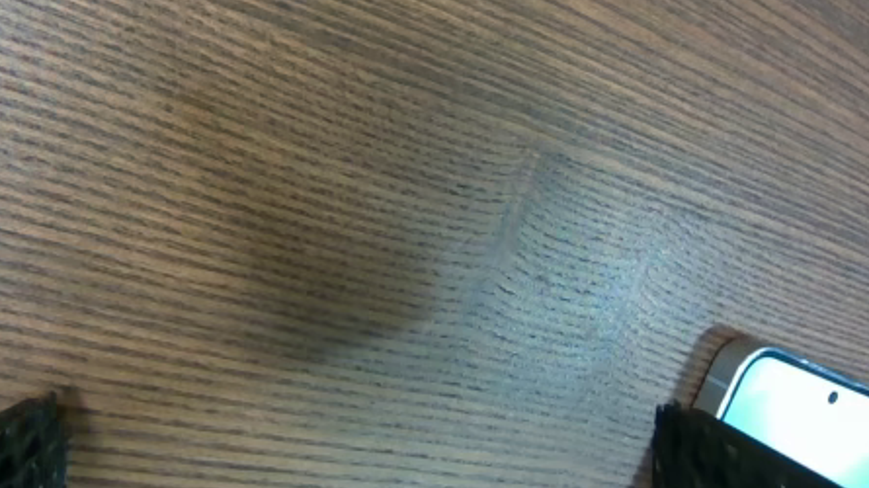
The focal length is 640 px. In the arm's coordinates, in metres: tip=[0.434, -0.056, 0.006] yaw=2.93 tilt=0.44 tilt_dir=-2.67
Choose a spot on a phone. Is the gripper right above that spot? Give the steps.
Phone: pixel (809, 412)
Going straight down, the gripper lands at: (325, 378)
Error right in the picture ~ 0.122 m
Error up in the picture ~ -0.025 m
Picture right, in the arm's axes = (cos(yaw), sin(yaw)) = (cos(2.93), sin(2.93)) = (-0.978, 0.210)
Picture up, in the arm's axes = (-sin(yaw), cos(yaw)) = (-0.210, -0.978)
Move = error right * picture right + error up * picture up = 0.122 * (-0.978, 0.210) + (-0.025) * (-0.210, -0.978) = (-0.114, 0.050) m
Target = tip + move = (0.434, -0.056) + (-0.114, 0.050) = (0.320, -0.006) m
Distance to move = sqrt((-0.114)**2 + 0.050**2) = 0.124 m
Lined up (within 0.02 m)? 0.124 >= 0.02, so no
